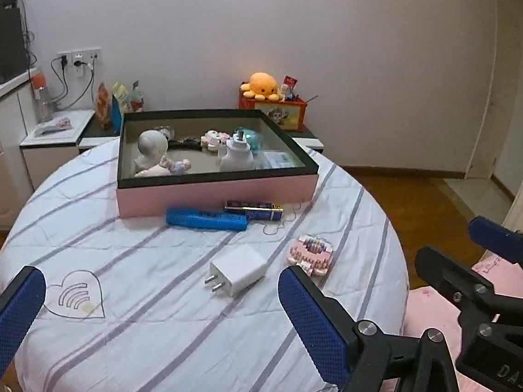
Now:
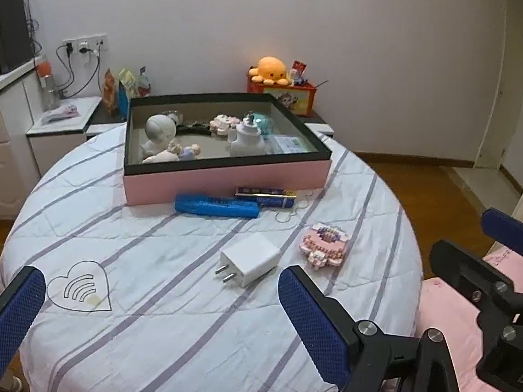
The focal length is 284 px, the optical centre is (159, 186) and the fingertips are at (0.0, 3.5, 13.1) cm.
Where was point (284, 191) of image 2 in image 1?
[272, 205]
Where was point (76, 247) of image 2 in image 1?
[70, 257]
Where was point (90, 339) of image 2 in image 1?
[84, 344]
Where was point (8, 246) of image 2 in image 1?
[3, 255]
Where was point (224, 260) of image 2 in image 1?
[213, 270]
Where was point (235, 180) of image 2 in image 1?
[224, 194]
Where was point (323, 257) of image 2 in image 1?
[309, 267]
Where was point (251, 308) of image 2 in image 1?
[239, 315]
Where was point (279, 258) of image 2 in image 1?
[266, 268]
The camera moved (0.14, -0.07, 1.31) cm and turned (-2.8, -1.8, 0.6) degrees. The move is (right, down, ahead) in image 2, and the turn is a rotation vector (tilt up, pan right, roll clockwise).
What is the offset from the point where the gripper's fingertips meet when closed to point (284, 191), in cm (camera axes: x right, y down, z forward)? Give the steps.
Same point in image 1: (272, 205)
Lens distortion: small
Corrected for the turn = (272, 205) rotated by (2.8, 1.8, -0.6) degrees = (282, 190)
Shift in x = 282 - 284 = -2 px, too small to triangulate
Depth ≈ 33.1 cm
Right of the camera ≈ 15.7 cm
Down from the camera ≈ 0.7 cm
From the fingertips = (right, down, depth) - fingertips = (15.7, 0.7, 33.1) - (0.0, 3.5, 13.1) = (15.7, -2.8, 20.0) cm
Would the fingertips close on that exact spot? no
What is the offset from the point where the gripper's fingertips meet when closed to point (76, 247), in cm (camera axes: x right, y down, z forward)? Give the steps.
Same point in image 1: (70, 257)
Lens distortion: small
Corrected for the turn = (70, 257) rotated by (2.8, 1.8, -0.6) degrees = (81, 243)
Shift in x = 81 - 76 = 5 px, too small to triangulate
Depth ≈ 29.7 cm
Right of the camera ≈ -9.1 cm
Down from the camera ≈ 6.7 cm
From the fingertips = (right, down, depth) - fingertips = (-9.1, 6.7, 29.7) - (0.0, 3.5, 13.1) = (-9.1, 3.2, 16.6) cm
Would the fingertips close on that exact spot? no
